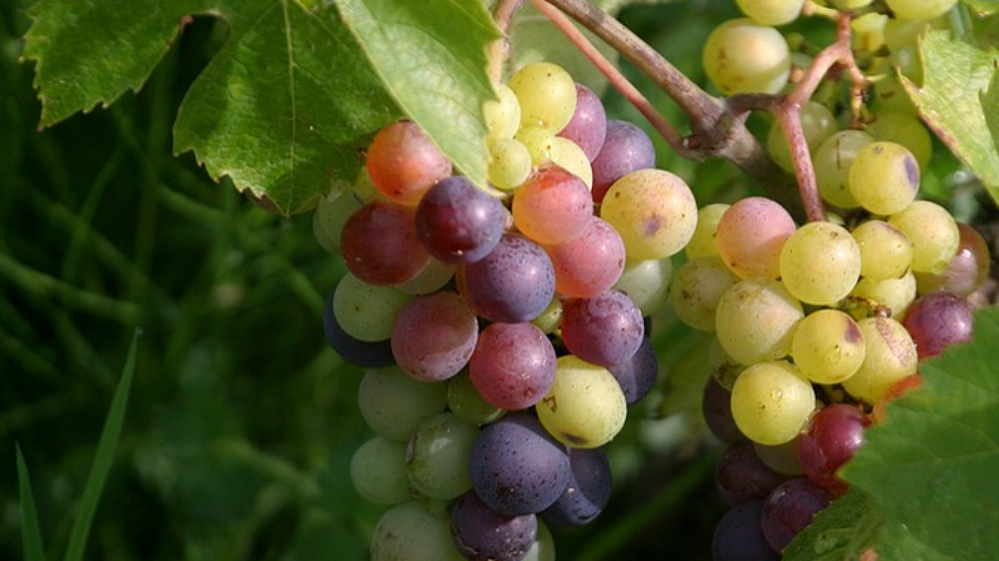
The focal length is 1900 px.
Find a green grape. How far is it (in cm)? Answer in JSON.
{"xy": [418, 555], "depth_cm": 31.4}
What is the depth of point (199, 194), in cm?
45.1
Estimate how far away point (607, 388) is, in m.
0.302
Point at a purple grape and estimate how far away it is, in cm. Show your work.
Pixel: (518, 465)
Edges: (486, 427), (549, 505)
Span in pixels = sqrt((549 - 486)^2 + (505 - 427)^2) = 100 px
Physical span ≈ 1.6 cm
Depth = focal length * physical span / span in pixels = 1900 * 1.6 / 100 = 30.4 cm
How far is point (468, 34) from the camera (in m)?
0.285
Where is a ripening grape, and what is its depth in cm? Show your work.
Pixel: (650, 212)
Edges: (613, 184), (688, 240)
Span in pixels = sqrt((688 - 613)^2 + (240 - 184)^2) = 94 px
Physical span ≈ 1.5 cm
Depth = focal length * physical span / span in pixels = 1900 * 1.5 / 94 = 30.3 cm
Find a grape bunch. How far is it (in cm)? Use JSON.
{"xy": [500, 329], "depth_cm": 29.6}
